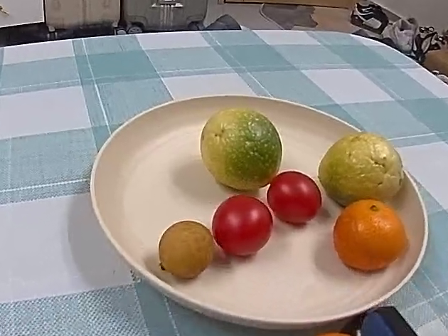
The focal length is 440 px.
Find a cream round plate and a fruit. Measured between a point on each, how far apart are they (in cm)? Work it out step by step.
Cream round plate: at (153, 181), depth ≈ 27.2 cm
Fruit: at (240, 143), depth ≈ 24.2 cm
Gap in the image plane ≈ 5.4 cm
Depth gap = 27.2 - 24.2 = 3.0 cm
Total distance = √(gap in the image plane² + depth gap²) = √(5.4² + 3.0²) = 6.2 cm
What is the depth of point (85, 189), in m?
0.27
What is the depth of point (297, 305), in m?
0.20
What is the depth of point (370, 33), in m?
1.86
